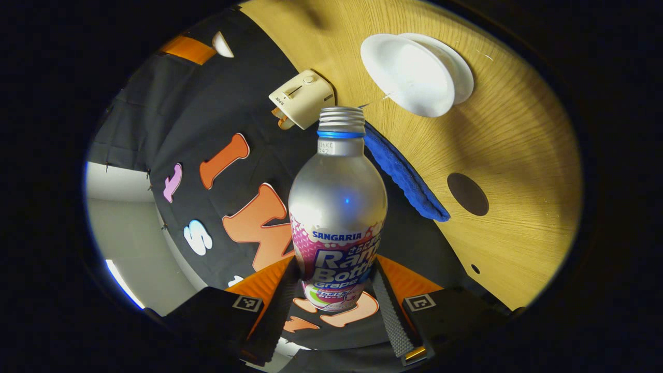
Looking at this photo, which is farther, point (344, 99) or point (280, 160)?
point (280, 160)

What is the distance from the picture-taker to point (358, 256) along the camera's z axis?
0.084 m

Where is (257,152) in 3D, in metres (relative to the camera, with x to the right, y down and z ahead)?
(-0.289, -0.164, 0.589)

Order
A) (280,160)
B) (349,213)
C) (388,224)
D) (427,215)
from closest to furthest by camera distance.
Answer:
(349,213) → (427,215) → (388,224) → (280,160)

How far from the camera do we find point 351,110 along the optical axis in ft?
0.243

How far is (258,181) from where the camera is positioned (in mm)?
566

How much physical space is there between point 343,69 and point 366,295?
0.712 m

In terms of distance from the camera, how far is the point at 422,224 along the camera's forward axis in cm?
46.2

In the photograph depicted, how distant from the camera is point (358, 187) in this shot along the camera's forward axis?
0.077 meters

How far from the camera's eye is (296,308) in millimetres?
509

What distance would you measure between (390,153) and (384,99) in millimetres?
147

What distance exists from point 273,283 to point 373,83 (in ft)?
1.018

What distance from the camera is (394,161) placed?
0.348m

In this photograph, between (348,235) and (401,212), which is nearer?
(348,235)

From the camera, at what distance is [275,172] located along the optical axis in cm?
56.1

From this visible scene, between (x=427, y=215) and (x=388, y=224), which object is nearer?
(x=427, y=215)

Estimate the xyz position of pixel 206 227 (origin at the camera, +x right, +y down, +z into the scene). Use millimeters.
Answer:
(-581, 200, 594)

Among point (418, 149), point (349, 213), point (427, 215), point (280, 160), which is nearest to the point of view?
point (349, 213)

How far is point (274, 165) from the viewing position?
0.570 m

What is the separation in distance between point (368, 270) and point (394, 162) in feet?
1.014

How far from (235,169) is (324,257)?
654 mm

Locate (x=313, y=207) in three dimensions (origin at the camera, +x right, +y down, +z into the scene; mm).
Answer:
(-9, 10, 76)
